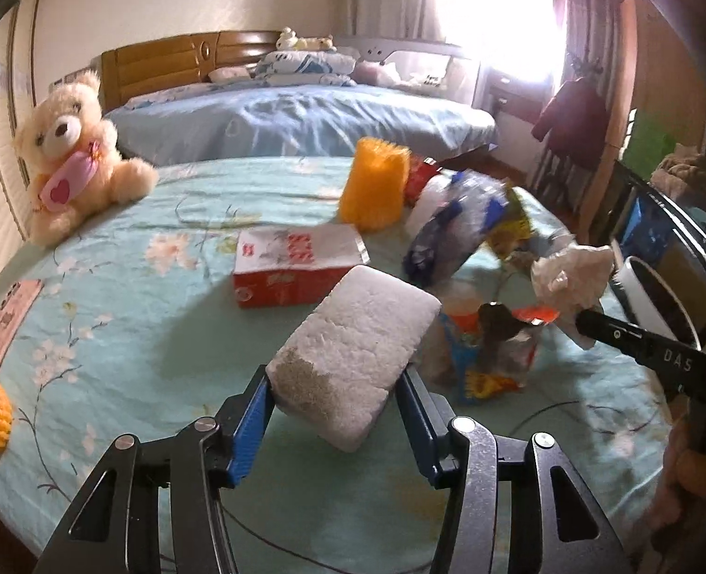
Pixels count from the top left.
Operator: the spot at pixel 395,214 or the floral teal tablecloth @ 128,317 nearer to camera
Robot: floral teal tablecloth @ 128,317
Operator: What's the range from the camera to the red-and-white carton @ 296,266? Use centimetres. Just the number.
Robot: 17.4
Operator: Is it the white rectangular foam block @ 356,345 or the spot at pixel 165,330 that's farther from the camera?
Robot: spot at pixel 165,330
Operator: closer one? the spot at pixel 271,466 / the spot at pixel 565,271
Robot: spot at pixel 271,466
Operator: Say how far the white rectangular foam block @ 356,345 is from the spot at pixel 311,265. Use centimetres. Just the number.
Robot: 7.7
Operator: which is nearer, the spot at pixel 260,533 or the spot at pixel 552,424
Robot: spot at pixel 260,533
Operator: Tell me the distance between the spot at pixel 395,214 and the floral teal tablecloth @ 128,317. Use centimetres. Just the number.
Robot: 24.2
